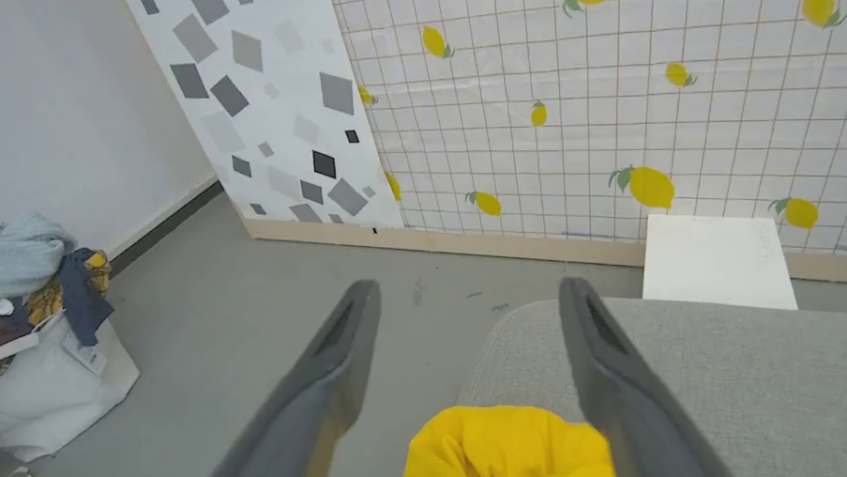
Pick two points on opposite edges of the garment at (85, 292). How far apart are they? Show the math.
Physical span ≈ 19.7 cm
Endpoints: (78, 249), (94, 345)
Span in the image = √((94 - 78)² + (345 - 249)²) = 97 px
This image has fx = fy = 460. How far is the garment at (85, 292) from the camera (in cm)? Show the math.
Distance = focal length · physical span / span in the image = 460 · 19.7 / 97 = 93.4 cm
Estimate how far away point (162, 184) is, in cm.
152.3
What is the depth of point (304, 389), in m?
0.078
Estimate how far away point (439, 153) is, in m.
0.978
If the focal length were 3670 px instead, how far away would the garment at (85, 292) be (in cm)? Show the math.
Distance = focal length · physical span / span in the image = 3670 · 19.7 / 97 = 745.4 cm
